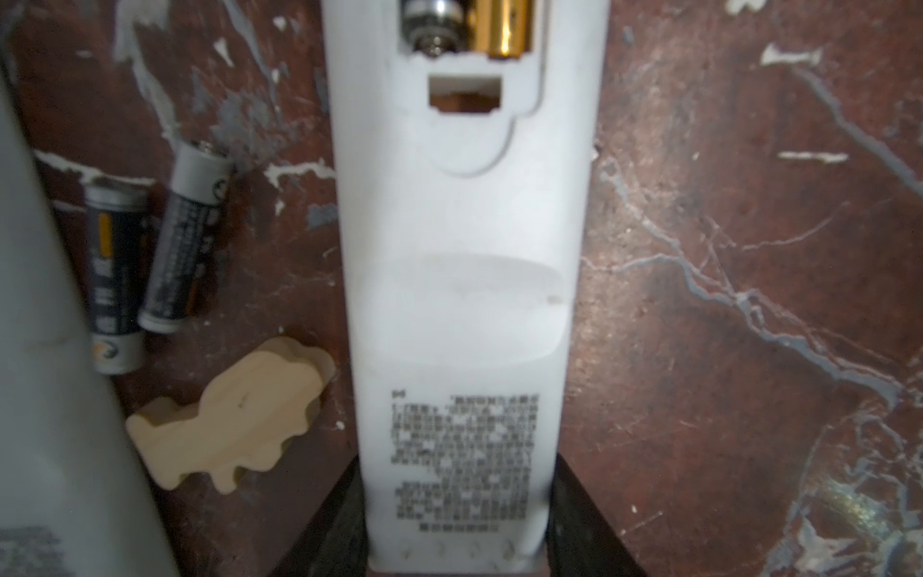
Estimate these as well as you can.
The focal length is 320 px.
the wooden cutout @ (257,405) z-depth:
0.082m
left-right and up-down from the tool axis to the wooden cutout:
left: 0.050m / up: 0.026m
